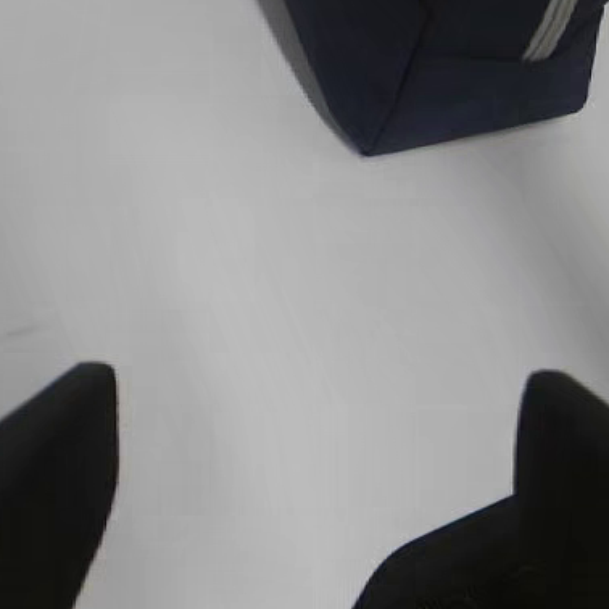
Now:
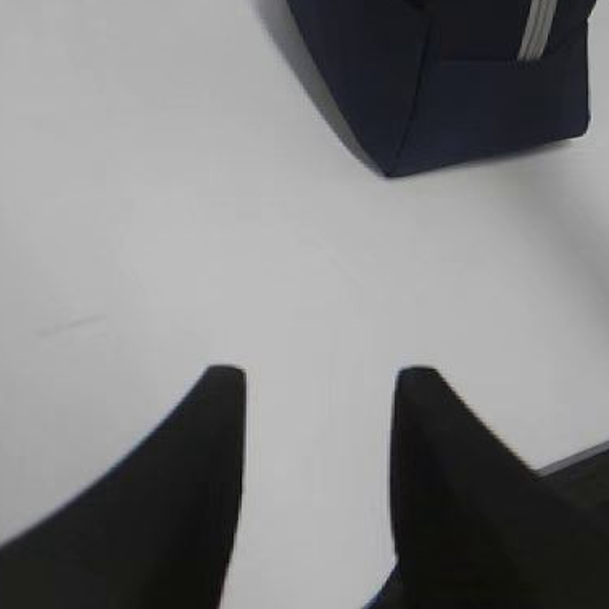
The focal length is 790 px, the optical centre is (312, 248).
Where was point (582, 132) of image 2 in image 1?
[579, 108]
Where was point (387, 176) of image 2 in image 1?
[363, 154]
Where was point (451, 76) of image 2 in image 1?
[446, 67]
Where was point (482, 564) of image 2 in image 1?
on the gripper
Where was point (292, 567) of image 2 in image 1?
out of view
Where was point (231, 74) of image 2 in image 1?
[190, 11]
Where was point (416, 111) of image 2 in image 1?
[402, 98]
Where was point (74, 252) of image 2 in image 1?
[15, 247]
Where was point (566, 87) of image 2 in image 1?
[570, 72]
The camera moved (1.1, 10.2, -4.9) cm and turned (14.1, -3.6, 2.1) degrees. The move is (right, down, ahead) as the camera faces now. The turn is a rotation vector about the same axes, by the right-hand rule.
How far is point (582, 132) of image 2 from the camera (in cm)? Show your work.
In image 1: (579, 108)
Lens distortion: small
With the camera's turn undone = (579, 108) rotated by (-14.1, 3.6, -2.1) degrees = (630, 292)
Disparity in y = 292 - 132 = 160 px
Pixels from centre = 292 - 248 = 44 px
Depth = (focal length × move down - pixels from centre × move ahead) / disparity = (790 × 10.2 - 44 × (-4.9)) / 160 = (8058 - (-215.6)) / 160 = 8273.6 / 160 = 51.7 cm
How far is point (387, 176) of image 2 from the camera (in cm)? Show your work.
In image 1: (363, 154)
Lens distortion: small
With the camera's turn undone = (363, 154) rotated by (-14.1, 3.6, -2.1) degrees = (413, 347)
Disparity in y = 347 - 176 = 171 px
Pixels from centre = 347 - 248 = 99 px
Depth = (focal length × move down - pixels from centre × move ahead) / disparity = (790 × 10.2 - 99 × (-4.9)) / 171 = (8058 - (-485.1)) / 171 = 8543.1 / 171 = 50.0 cm
